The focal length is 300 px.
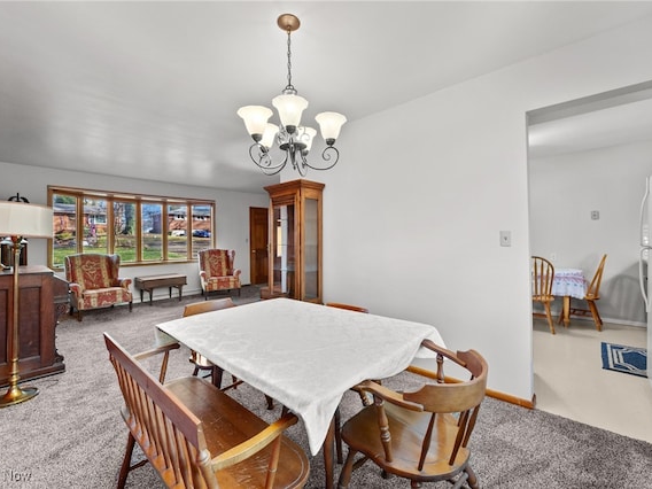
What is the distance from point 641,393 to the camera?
7.53 ft

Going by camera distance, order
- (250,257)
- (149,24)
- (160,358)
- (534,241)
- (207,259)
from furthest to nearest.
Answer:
(250,257) → (207,259) → (534,241) → (160,358) → (149,24)

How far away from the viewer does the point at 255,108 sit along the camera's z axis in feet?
5.88

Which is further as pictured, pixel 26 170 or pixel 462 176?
pixel 26 170

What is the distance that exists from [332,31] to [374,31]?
262 mm

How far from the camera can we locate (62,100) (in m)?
2.78

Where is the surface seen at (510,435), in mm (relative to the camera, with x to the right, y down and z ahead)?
(1141, 1179, 1846)

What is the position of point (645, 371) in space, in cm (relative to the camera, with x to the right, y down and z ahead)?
(286, 113, 264)

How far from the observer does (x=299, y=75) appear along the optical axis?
7.69ft

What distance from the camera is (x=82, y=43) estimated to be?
200 cm

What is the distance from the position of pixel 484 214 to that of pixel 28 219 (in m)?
3.43

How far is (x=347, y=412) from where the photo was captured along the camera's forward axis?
7.01 ft

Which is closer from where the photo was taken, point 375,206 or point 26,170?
point 375,206

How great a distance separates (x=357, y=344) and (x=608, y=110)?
3584 millimetres

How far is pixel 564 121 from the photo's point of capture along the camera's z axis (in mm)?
3224

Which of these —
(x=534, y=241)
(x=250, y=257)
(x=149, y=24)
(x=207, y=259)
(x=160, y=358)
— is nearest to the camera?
(x=149, y=24)

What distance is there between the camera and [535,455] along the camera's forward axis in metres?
1.67

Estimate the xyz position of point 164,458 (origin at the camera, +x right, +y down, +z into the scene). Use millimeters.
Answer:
(-558, 744, 1075)

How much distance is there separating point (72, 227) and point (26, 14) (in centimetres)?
476

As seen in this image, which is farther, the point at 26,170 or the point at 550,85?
the point at 26,170

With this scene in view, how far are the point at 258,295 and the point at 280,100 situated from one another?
17.9 ft

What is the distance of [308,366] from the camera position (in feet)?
4.10

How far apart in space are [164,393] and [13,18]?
233 centimetres
